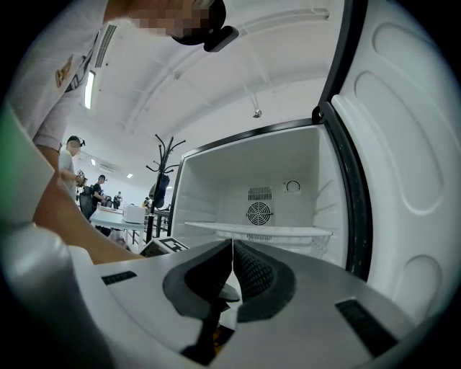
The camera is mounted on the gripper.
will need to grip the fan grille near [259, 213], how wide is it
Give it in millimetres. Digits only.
86
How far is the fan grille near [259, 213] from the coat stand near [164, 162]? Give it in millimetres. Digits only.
1071
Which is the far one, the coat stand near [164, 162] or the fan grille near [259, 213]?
coat stand
